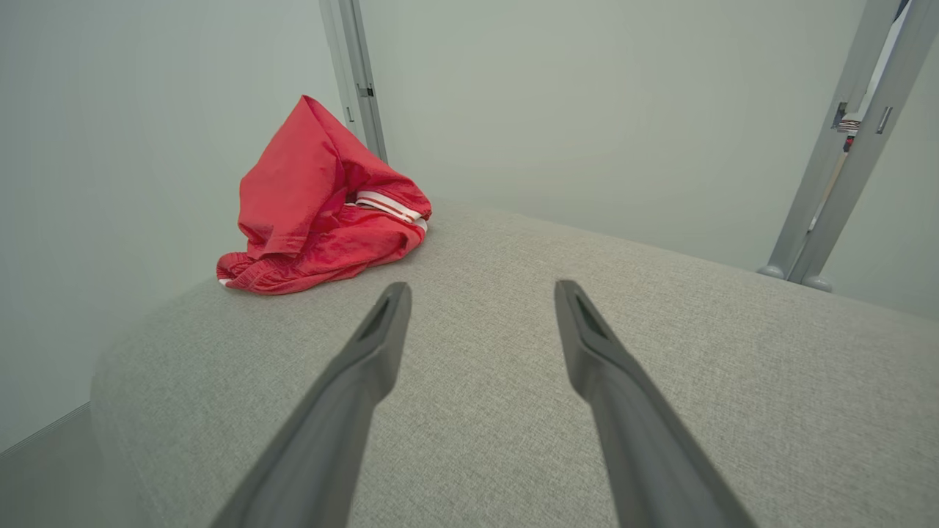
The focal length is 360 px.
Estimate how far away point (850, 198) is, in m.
0.504
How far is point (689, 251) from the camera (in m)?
0.675
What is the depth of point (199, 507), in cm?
22.5
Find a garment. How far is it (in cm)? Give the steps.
Location: (315, 212)
Endpoints: (271, 294), (373, 154)
Size in pixels = sqrt((373 - 271)**2 + (294 - 154)**2) = 173 px
Real size ~ 19.6 cm
Distance from the camera = focal length * real size / size in pixels = 360 * 19.6 / 173 = 40.8 cm
